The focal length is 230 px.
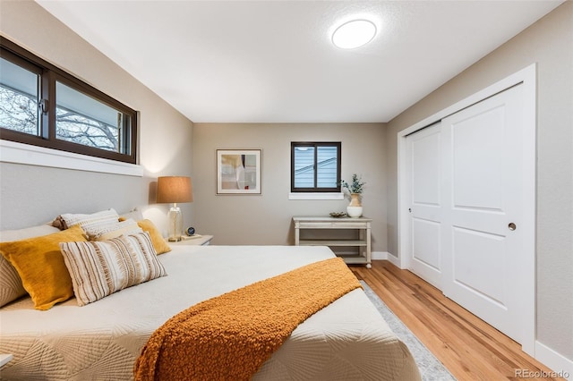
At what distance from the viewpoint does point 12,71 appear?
1.43m

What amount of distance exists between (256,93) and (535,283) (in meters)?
3.07

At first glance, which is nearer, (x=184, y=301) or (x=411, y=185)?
(x=184, y=301)

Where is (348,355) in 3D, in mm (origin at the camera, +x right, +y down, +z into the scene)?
(247, 656, 910)

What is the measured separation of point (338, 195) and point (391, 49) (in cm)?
246

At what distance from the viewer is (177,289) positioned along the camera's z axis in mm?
1334

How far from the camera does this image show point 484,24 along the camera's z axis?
1.66 metres

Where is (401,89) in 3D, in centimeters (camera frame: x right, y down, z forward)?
(137, -120, 272)

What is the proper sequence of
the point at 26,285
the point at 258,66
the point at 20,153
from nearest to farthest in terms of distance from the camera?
the point at 26,285, the point at 20,153, the point at 258,66

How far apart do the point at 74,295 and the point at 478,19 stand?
3070 mm

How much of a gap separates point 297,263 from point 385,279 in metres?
1.85

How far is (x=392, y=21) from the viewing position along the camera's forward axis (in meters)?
1.60

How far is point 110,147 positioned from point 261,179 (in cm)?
222

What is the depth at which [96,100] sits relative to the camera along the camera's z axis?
2.06 m

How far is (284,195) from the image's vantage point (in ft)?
13.3

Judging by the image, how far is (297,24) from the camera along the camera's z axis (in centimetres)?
165

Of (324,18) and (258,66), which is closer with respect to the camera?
(324,18)

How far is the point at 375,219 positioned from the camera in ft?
13.2

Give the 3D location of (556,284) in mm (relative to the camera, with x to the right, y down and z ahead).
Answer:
(1758, 615, 1492)

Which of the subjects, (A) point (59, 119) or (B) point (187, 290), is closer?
(B) point (187, 290)

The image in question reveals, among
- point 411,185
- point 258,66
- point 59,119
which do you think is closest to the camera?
point 59,119

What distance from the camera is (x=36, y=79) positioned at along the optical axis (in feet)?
5.15

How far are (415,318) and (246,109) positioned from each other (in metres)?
3.21
